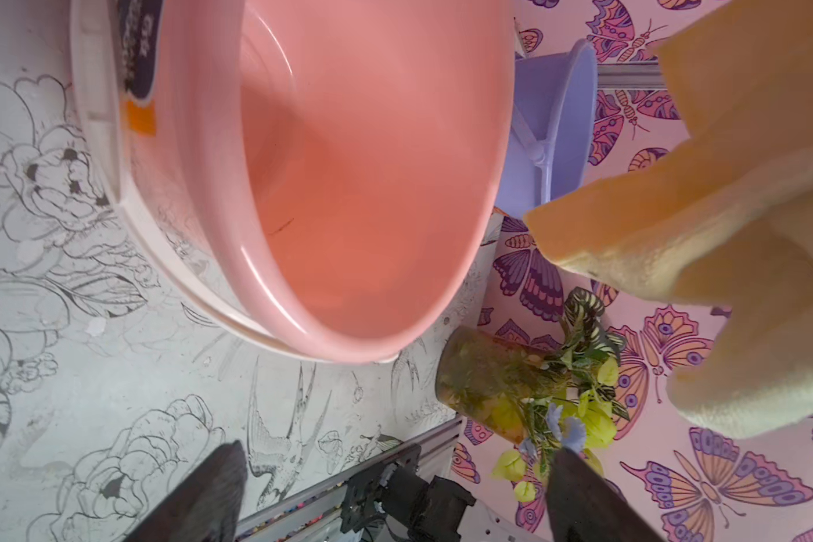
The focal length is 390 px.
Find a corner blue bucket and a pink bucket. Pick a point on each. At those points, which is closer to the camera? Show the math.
Corner blue bucket: pixel (553, 81), depth ≈ 39.0 cm
Pink bucket: pixel (298, 132), depth ≈ 33.2 cm
Depths: 33.2 < 39.0
Closer: pink bucket
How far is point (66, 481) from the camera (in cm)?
24.8
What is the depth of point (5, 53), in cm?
19.2
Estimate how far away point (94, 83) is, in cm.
13.9
